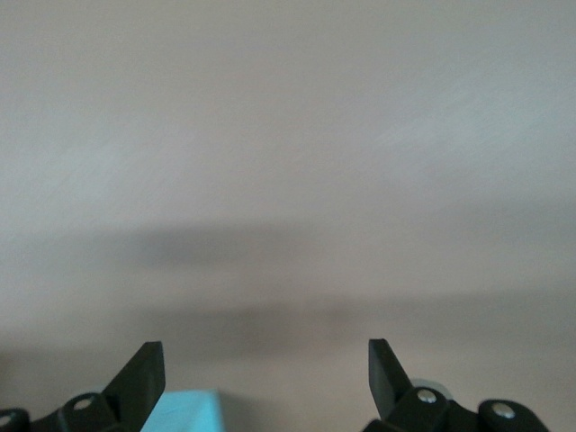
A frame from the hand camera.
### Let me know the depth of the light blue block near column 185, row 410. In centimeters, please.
25.7 cm

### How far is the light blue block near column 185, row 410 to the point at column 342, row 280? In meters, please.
0.152 m

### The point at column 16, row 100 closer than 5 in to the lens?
no

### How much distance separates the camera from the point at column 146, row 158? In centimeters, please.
26.1 cm

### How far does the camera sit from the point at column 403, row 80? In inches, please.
9.3 in

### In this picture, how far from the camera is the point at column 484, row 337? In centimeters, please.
24.8 cm

